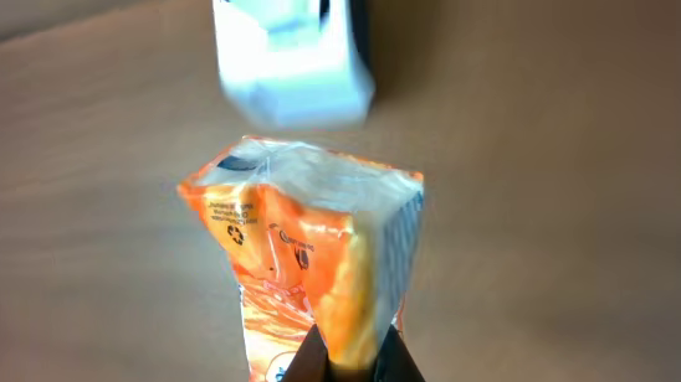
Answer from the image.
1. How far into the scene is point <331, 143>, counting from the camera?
11.0 in
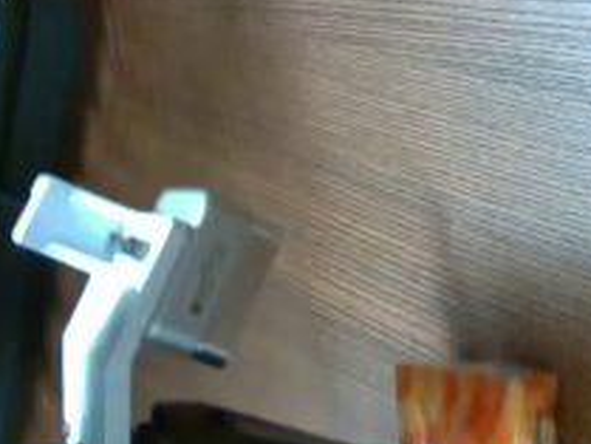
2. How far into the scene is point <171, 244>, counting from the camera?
9.4 in
